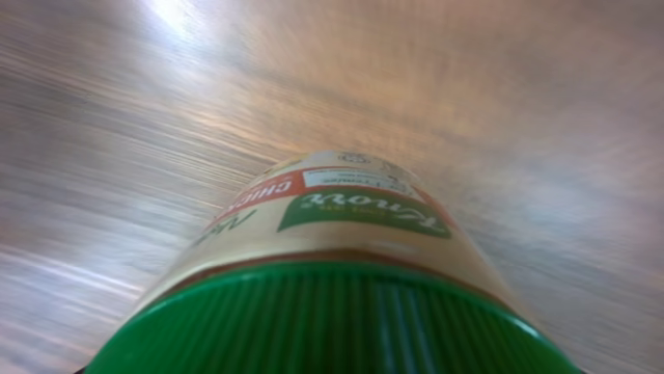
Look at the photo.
What distance is the surface at [615, 202] from the camera at? Answer: I'd estimate 257 mm.
camera to the desk at pixel [103, 156] distance pls Answer: Close to 257 mm.
Tell me how far into the scene the surface at [390, 118] sits, measured from the camera. Answer: Looks like 246 mm.
I want to know how far the surface at [575, 250] is from the camera. Answer: Its depth is about 268 mm.
From this vantage point, how far off is the surface at [269, 111]? Answer: 247 mm, roughly.
Where along the depth axis is the surface at [219, 113], counting from the camera? Answer: 248 mm.
